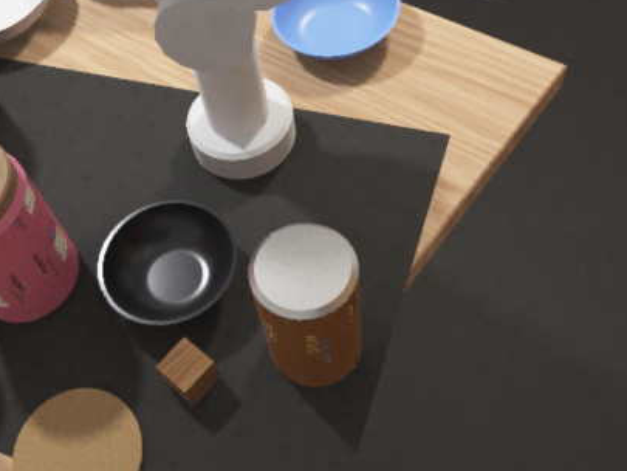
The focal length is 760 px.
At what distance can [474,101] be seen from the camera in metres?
0.672

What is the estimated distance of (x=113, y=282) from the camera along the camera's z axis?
22.88 inches

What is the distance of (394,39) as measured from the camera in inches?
28.16

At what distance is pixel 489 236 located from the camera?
5.147 feet

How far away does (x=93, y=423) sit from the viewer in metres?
0.540

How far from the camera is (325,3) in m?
0.738

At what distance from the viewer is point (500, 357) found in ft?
4.725

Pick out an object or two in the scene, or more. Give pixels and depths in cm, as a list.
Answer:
- coaster [78,456]: 52.8 cm
- can [308,302]: 44.9 cm

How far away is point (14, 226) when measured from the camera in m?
0.501
